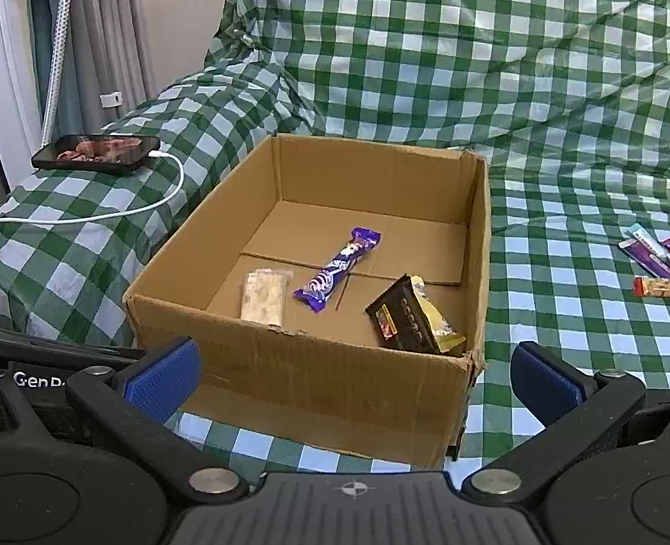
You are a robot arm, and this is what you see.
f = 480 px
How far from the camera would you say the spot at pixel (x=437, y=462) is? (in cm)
37.1
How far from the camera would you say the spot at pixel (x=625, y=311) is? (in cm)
49.7
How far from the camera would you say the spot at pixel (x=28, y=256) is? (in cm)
37.6
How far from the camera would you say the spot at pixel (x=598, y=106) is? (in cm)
69.1
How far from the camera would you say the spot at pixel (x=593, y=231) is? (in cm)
62.6
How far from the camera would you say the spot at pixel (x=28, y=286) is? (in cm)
36.1
